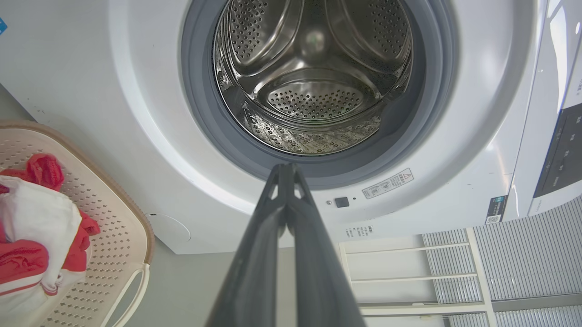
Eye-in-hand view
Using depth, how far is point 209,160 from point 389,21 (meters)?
Estimated: 0.529 m.

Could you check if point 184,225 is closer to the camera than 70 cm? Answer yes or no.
Yes.

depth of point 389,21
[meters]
The depth is 0.533 m.

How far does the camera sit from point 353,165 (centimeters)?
The camera is 36.9 cm from point 353,165.

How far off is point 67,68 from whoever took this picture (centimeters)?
The camera is 29.7 cm from point 67,68.

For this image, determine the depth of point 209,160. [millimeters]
Depth: 388 mm.

